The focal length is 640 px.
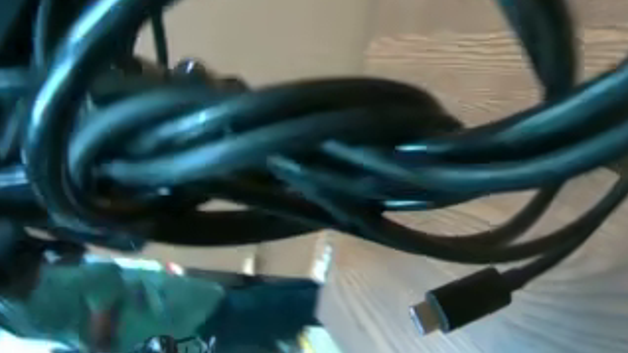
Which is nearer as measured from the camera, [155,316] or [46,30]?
[46,30]

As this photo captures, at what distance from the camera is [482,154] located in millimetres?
80

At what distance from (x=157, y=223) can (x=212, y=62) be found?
2.744 feet

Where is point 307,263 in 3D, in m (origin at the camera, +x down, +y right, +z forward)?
(0.130, -0.006, 0.995)

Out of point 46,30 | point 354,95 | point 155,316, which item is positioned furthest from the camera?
point 155,316

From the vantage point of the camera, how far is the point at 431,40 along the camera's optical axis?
2.376ft

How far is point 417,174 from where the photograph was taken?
8.5cm

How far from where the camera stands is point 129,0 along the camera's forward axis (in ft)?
0.289

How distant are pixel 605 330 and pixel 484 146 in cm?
38.1

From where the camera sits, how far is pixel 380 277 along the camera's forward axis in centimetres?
77.0

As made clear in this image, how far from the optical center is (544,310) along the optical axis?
0.468m

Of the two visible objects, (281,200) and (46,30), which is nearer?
(281,200)

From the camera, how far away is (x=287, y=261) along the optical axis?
986 millimetres

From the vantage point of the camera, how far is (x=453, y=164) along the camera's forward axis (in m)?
0.083

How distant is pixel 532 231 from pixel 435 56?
0.285 meters

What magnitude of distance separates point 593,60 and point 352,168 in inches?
16.55

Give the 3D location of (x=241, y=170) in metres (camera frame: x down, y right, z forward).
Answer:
(-0.001, -0.009, 0.089)

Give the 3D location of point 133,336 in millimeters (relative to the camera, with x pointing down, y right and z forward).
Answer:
(494, -547, 2144)

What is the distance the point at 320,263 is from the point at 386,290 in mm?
249

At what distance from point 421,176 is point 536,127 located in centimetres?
1.7

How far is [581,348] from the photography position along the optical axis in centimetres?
42.4

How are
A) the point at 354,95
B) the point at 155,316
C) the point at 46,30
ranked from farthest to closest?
the point at 155,316 → the point at 46,30 → the point at 354,95
